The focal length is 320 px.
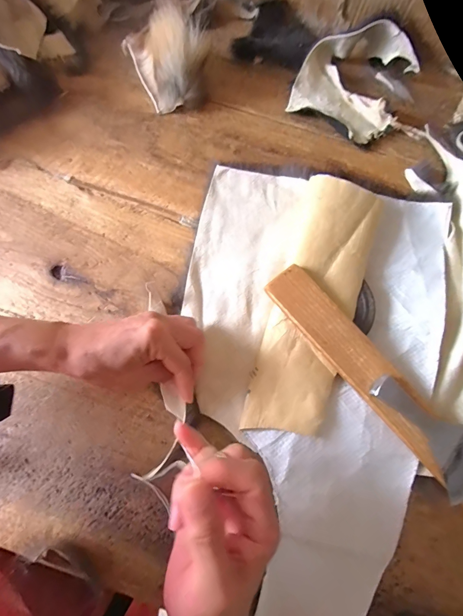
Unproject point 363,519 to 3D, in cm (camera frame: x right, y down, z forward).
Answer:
(12.7, 20.4, 30.9)

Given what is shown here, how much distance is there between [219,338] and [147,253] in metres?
0.13

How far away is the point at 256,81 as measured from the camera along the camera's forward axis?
1.419 feet

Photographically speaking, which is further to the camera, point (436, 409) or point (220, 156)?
point (220, 156)

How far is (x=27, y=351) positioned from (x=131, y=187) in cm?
23.1

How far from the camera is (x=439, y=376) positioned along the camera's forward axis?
340 mm

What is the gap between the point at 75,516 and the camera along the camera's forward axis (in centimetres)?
31.8

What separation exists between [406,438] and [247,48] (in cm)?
51.1

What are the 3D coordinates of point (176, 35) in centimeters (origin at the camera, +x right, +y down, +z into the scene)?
(-6.1, -30.4, 35.9)

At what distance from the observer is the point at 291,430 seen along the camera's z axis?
1.048 feet

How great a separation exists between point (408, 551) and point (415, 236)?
330 mm

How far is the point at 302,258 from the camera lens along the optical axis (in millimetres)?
349

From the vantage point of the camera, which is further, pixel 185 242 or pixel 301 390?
pixel 185 242

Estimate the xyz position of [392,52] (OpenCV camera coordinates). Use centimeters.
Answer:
(21.0, -33.3, 42.0)

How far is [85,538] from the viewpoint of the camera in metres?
0.31

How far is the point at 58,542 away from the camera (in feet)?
1.02

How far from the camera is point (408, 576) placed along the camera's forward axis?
0.31 m

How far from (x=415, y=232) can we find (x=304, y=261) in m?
0.14

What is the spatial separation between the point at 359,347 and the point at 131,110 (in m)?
0.40

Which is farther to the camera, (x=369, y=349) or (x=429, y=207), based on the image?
(x=429, y=207)

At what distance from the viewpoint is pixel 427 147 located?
412 mm
